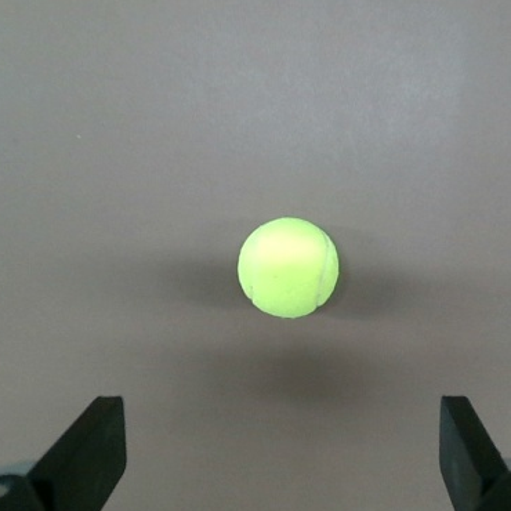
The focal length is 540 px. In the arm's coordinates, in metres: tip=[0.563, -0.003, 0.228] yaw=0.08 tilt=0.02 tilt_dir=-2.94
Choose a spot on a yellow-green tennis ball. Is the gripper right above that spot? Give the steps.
Yellow-green tennis ball: at (287, 267)
Where the gripper would land: (307, 276)
Gap right in the picture ≈ -0.012 m
Gap up in the picture ≈ 0.006 m
Picture right, in the arm's axes = (cos(yaw), sin(yaw)) = (cos(0.08), sin(0.08)) = (0.997, 0.080)
Picture up, in the arm's axes = (-sin(yaw), cos(yaw)) = (-0.080, 0.997)
Move = gap right * picture right + gap up * picture up = -0.012 * (0.997, 0.080) + 0.006 * (-0.080, 0.997) = (-0.012, 0.005) m
Target = tip + move = (0.563, -0.003) + (-0.012, 0.005) = (0.551, 0.002) m
Length of the move = sqrt((-0.012)^2 + 0.005^2) = 0.013 m
Lined up (within 0.02 m)? 0.013 < 0.02, so yes
